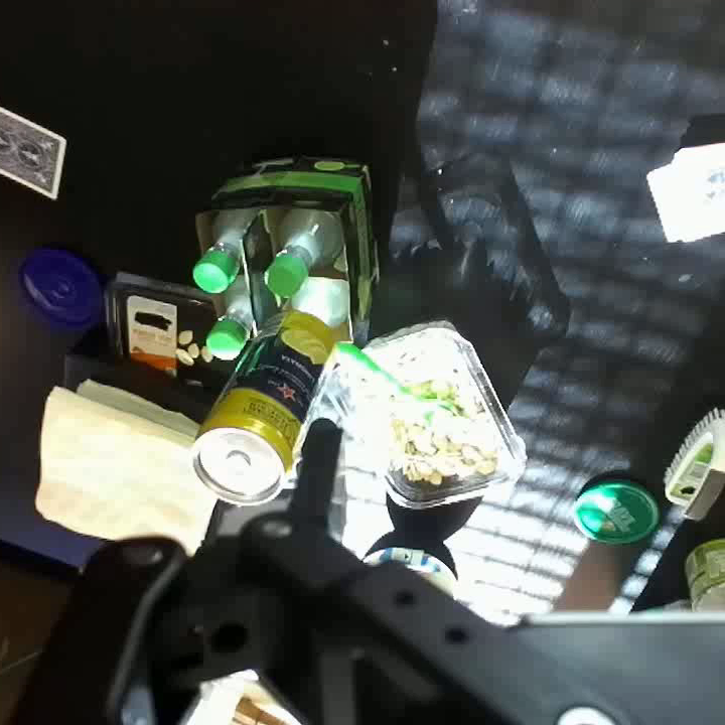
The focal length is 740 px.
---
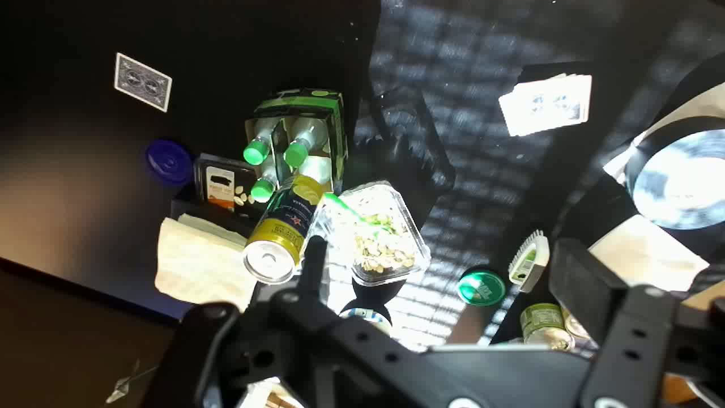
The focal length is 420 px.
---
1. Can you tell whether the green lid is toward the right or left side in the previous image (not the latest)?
right
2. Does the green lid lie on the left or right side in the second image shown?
right
